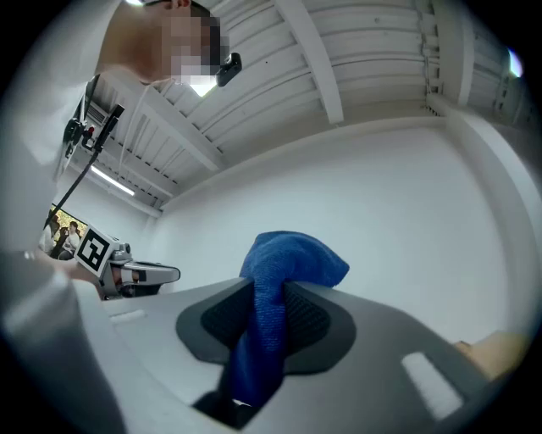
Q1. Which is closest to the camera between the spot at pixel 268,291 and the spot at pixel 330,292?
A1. The spot at pixel 330,292 is nearer.

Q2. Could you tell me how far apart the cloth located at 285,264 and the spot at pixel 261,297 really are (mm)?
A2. It's about 34 mm.

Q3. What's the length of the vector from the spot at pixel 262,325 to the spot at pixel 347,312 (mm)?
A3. About 71 mm apart.

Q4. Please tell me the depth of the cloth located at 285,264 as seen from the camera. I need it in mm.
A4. Around 102 mm.

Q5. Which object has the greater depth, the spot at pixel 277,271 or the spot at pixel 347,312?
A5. The spot at pixel 277,271 is farther.

